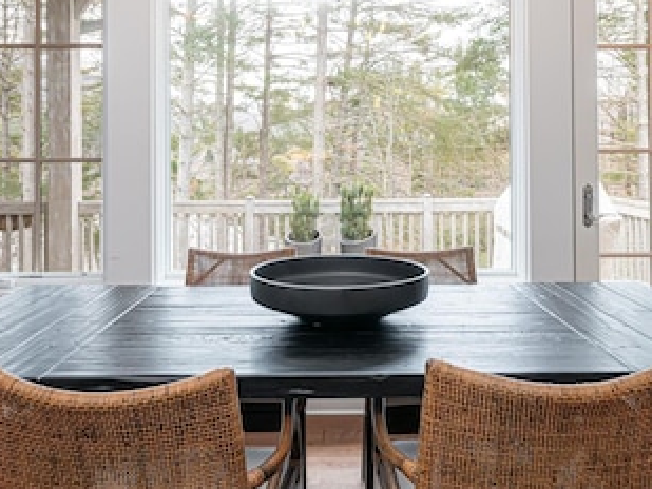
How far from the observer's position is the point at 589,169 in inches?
139

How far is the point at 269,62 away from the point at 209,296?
223 cm

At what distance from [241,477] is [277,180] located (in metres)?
3.29

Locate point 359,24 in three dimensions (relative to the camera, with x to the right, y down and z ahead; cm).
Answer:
(20, -131, 430)

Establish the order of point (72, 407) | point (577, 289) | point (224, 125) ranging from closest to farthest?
point (72, 407)
point (577, 289)
point (224, 125)

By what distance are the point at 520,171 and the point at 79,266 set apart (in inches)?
87.5

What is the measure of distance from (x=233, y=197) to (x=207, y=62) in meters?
0.84

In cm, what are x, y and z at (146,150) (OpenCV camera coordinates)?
(-84, -45, 351)

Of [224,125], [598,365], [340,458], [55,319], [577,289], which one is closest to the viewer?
[598,365]

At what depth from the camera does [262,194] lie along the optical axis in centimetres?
455

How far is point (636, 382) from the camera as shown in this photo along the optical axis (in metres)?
1.25

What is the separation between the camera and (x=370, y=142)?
463cm

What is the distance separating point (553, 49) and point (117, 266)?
2.31m

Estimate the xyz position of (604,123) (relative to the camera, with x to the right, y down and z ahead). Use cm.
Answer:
(134, -59, 352)

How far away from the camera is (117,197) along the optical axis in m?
3.53

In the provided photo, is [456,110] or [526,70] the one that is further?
[456,110]

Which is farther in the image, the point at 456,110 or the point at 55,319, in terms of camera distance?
the point at 456,110

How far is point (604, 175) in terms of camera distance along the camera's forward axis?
3.55m

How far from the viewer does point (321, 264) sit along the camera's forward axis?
2.30 metres

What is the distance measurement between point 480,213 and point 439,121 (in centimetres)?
66

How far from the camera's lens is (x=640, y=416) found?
1.27 meters

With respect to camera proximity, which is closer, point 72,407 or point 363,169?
point 72,407

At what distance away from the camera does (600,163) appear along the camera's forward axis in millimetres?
3536
